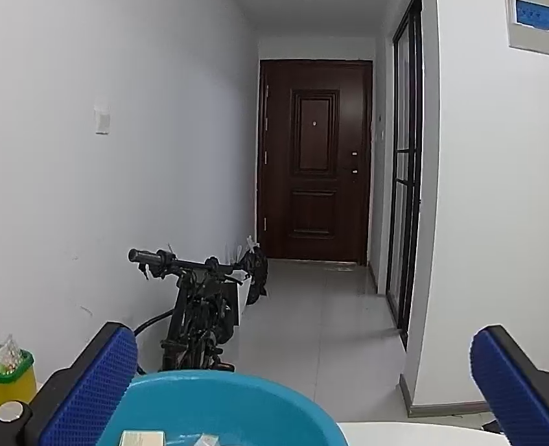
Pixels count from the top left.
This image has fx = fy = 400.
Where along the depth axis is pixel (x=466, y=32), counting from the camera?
It's about 1.33 m away.

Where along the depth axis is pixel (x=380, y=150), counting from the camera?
It's about 3.53 m away.

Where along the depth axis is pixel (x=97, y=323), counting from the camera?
It's about 1.36 m away.

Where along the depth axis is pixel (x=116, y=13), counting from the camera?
It's about 1.32 m away.

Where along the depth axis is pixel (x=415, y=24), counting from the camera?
It's about 2.24 m away.

